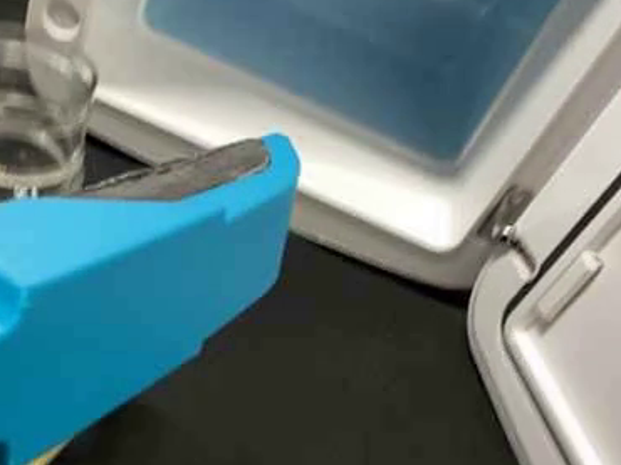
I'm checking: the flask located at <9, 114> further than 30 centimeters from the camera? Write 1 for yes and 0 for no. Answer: 0
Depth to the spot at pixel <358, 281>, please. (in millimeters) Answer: About 373 millimeters from the camera.
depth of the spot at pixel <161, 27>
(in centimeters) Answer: Depth: 41.8 centimeters.
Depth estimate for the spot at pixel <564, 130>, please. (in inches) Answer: 12.7 inches or so.
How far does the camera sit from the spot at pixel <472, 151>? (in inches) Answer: Maybe 16.4 inches.
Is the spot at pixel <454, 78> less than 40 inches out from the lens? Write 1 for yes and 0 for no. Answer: 1
